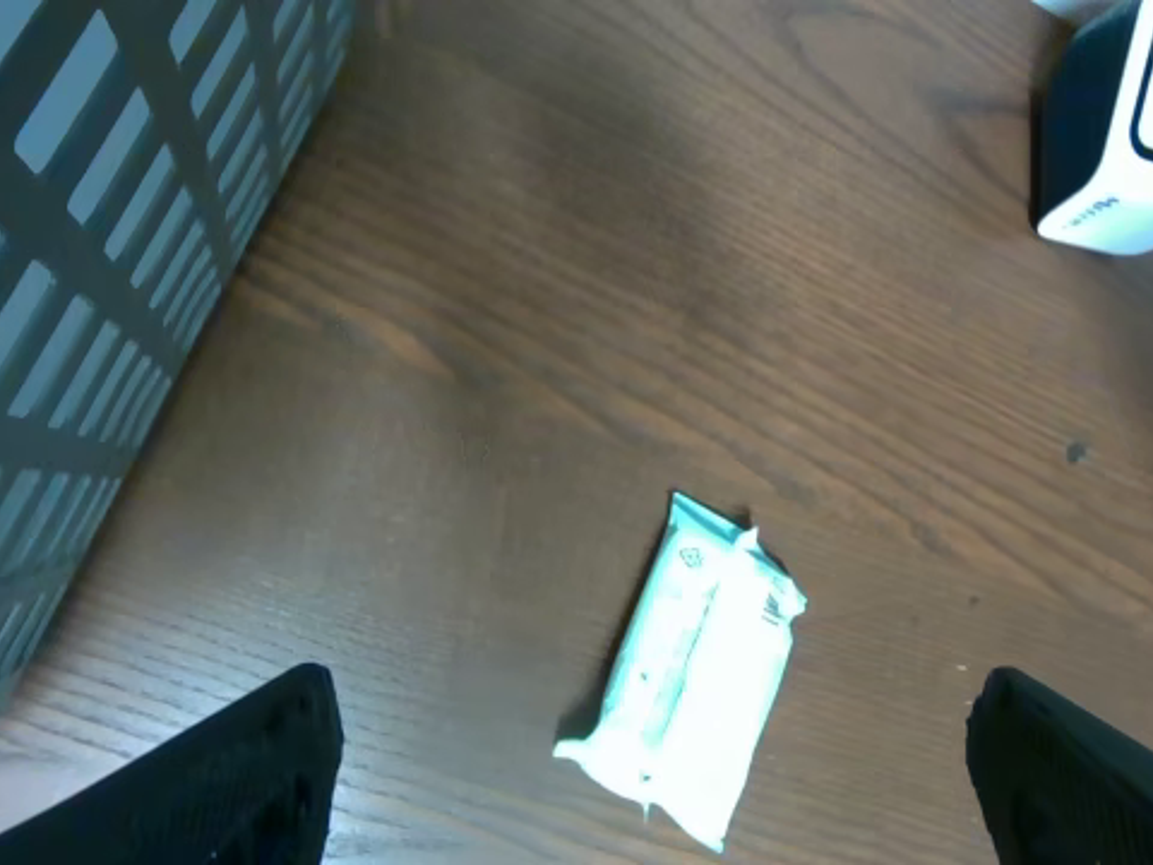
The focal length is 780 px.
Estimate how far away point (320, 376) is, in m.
0.323
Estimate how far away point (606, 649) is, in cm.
34.7
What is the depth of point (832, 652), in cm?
38.3
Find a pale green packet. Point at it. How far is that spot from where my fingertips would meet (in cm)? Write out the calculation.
Where the fingertips would meet: at (641, 710), depth ~ 9.5 cm
Pale green packet: at (668, 748), depth ~ 32.5 cm
Ahead = object depth - fingertip depth = 32.5 - 9.5 = 23.0 cm
Right of the fingertips ~ 0.9 cm
Down from the fingertips ~ 9.7 cm
Total distance = sqrt(ahead**2 + right**2 + down**2) = sqrt(23.0**2 + 0.9**2 + 9.7**2) = 25.0 cm
